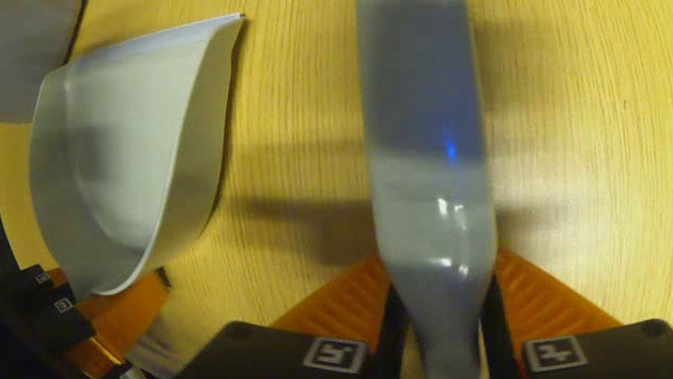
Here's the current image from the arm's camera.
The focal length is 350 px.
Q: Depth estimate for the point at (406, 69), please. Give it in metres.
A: About 0.095 m from the camera.
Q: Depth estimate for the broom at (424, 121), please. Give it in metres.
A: About 0.097 m from the camera.
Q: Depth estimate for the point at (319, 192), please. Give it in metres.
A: About 0.194 m from the camera.
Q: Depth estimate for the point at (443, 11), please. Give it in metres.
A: About 0.089 m from the camera.
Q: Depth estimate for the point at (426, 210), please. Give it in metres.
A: About 0.103 m from the camera.
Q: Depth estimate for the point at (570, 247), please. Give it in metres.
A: About 0.154 m from the camera.
